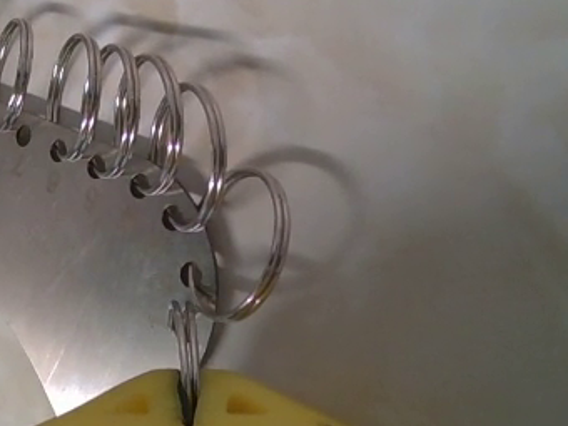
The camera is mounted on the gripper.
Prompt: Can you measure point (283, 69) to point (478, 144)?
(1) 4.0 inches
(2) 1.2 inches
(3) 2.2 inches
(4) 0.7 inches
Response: 2

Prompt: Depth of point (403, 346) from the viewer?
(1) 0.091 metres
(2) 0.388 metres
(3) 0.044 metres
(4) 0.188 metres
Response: 1

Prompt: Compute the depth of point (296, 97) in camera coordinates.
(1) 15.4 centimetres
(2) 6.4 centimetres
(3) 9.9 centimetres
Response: 3

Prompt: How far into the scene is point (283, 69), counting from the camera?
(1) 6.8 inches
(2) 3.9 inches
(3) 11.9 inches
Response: 2

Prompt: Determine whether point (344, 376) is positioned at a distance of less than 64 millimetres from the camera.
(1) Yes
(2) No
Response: 2

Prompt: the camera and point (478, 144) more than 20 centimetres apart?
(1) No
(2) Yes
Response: 1

